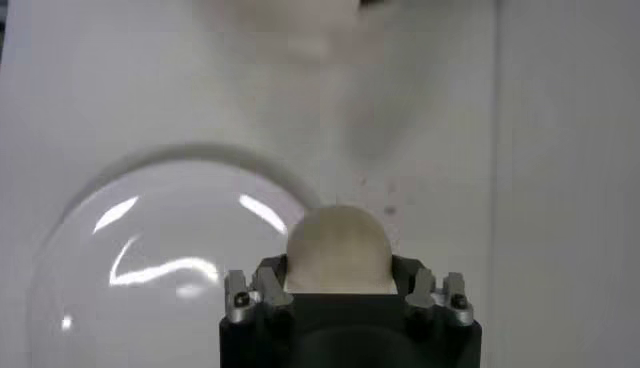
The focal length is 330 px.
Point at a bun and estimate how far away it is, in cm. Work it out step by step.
Location: (338, 250)
Edges: (287, 249), (391, 249)
Size in the image = 391 - 287 = 104 px
Real size ≈ 7.3 cm
Distance from the camera = focal length × real size / size in the image = 330 × 7.3 / 104 = 23.2 cm
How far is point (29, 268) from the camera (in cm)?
33.8
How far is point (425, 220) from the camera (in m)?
0.423
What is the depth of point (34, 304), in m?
0.319
